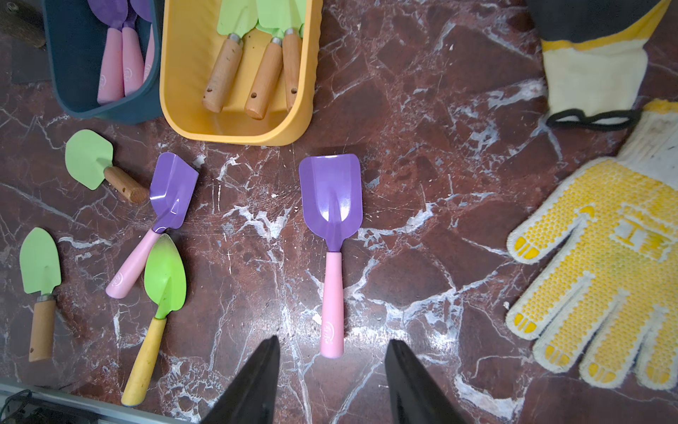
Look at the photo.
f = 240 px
- Seen from the wrist camera, if the arm fetches the purple shovel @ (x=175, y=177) and brings it back to the gripper's starting point, is the trip out a move to the left?
A. yes
B. no
- A
- If a grasp were aimed at the exact centre of this view, on which side of the purple shovel would the gripper close, left or right?
A. right
B. left
- A
- To set a cup down right next to the yellow box @ (x=191, y=39), which side of the image should it go on, left or right?
A. right
B. left
- B
